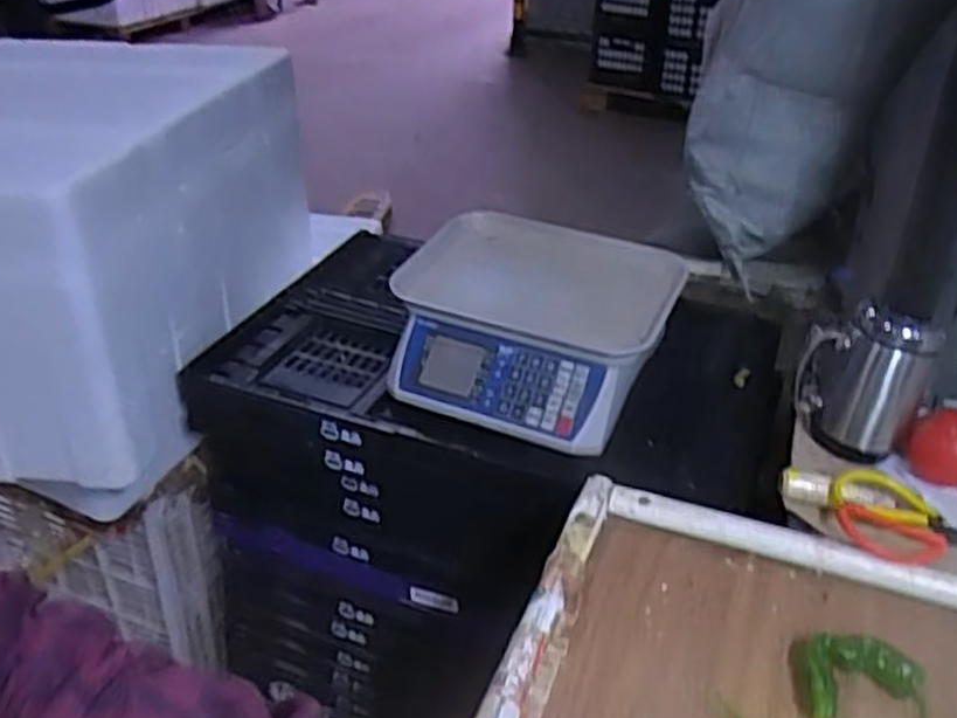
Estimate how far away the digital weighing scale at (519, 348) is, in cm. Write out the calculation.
Opposite edges: (390, 278), (649, 358)
Real size ≈ 29.9 cm
Size in pixels = sqrt((649 - 390)^2 + (358 - 278)^2) = 271 px
Focal length ≈ 880 px
Depth = focal length * real size / size in pixels = 880 * 29.9 / 271 = 97.1 cm
